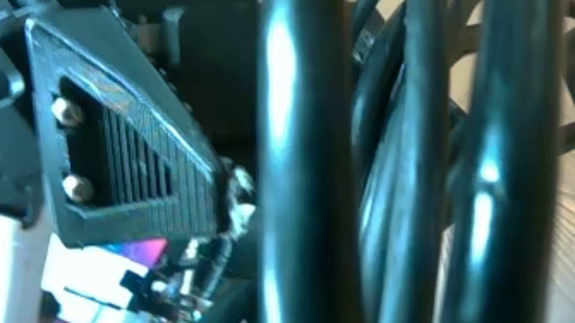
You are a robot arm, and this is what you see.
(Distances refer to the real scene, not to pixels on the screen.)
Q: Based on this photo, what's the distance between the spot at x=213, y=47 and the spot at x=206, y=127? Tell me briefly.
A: Estimated: 2.7 centimeters.
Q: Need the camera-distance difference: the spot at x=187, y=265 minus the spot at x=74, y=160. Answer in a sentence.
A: The gap is 272.4 centimeters.
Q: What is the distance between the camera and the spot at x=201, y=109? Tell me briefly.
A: Somewhere near 18.6 centimeters.
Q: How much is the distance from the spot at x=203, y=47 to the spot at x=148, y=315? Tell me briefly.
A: Roughly 283.5 centimeters in a straight line.
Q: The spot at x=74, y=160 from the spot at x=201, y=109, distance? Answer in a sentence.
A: I get 4.5 centimeters.
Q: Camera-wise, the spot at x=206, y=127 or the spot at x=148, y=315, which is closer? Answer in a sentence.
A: The spot at x=206, y=127 is nearer the lens.
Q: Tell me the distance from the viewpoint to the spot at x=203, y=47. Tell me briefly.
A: Depth: 17.9 centimeters.
